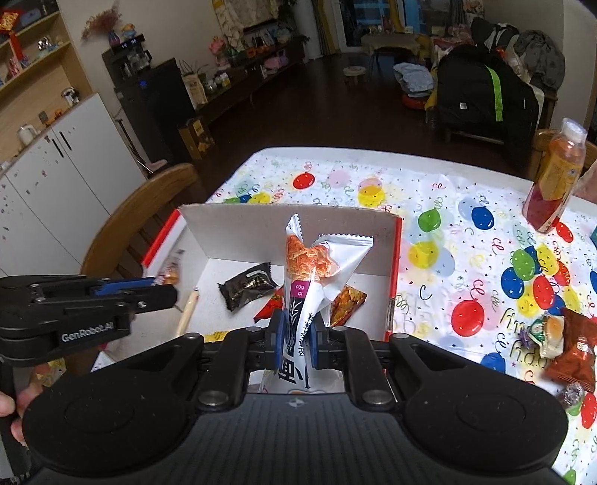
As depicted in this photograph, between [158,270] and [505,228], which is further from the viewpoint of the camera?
[505,228]

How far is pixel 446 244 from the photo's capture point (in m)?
0.345

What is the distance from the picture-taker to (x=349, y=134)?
190.4cm

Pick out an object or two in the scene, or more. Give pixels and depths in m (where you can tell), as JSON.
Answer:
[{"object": "tall white snack bag", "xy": [317, 261], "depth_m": 0.135}, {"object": "wooden stick", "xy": [188, 310], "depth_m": 0.356}, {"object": "balloon-print tablecloth", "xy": [466, 261], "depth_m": 0.322}, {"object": "orange drink bottle", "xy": [556, 175]}, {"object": "black packet", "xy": [248, 285], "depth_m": 0.335}]

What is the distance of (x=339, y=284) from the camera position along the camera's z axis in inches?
5.30

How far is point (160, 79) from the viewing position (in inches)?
64.08

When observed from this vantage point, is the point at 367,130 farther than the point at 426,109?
Yes

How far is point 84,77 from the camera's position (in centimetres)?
116.8

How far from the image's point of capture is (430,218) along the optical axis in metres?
0.378

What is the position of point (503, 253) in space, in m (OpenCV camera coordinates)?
(0.292, 0.006, 0.313)

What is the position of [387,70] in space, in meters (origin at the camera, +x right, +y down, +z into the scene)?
(1.142, -2.204, 2.795)

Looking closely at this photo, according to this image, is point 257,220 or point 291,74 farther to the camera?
point 291,74

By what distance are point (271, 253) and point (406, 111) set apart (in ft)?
7.342

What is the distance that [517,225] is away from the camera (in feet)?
1.086

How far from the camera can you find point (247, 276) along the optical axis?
1.130 ft

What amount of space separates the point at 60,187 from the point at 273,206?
1.697 meters

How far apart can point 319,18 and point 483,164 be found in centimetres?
364.6

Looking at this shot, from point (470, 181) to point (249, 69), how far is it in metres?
2.970
